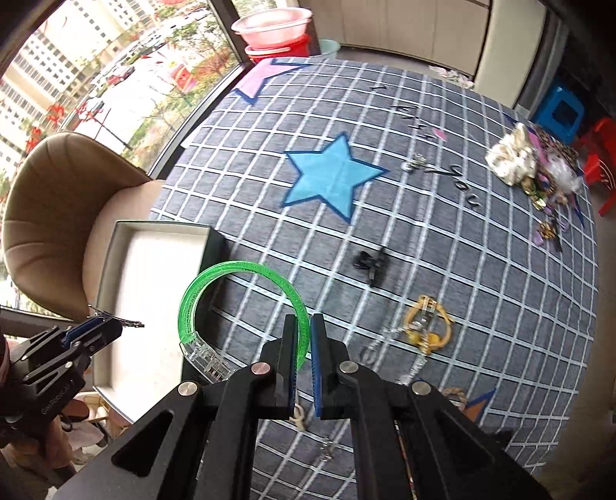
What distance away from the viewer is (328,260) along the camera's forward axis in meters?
0.25

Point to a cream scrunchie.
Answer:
(510, 162)

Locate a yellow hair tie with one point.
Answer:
(426,323)

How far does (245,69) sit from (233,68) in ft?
0.28

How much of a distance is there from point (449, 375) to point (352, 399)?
0.678 feet

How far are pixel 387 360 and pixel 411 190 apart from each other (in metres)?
0.19

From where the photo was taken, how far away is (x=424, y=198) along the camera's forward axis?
24.5cm

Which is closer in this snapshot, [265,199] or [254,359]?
[254,359]

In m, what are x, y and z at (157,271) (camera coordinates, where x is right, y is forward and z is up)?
(-0.204, 0.292, -0.013)

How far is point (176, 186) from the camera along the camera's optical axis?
0.33m

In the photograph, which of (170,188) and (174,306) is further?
(170,188)

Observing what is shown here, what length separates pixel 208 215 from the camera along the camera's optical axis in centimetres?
30.0

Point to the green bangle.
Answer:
(239, 269)

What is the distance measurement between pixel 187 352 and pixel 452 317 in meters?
0.24

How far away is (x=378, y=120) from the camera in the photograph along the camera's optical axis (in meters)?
0.28

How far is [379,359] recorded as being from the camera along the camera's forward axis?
21.5 centimetres

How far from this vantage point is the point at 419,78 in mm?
297

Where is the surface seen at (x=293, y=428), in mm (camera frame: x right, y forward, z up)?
(-9, 213, -181)

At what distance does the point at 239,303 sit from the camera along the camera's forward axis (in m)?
0.26

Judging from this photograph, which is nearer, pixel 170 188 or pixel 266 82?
pixel 170 188
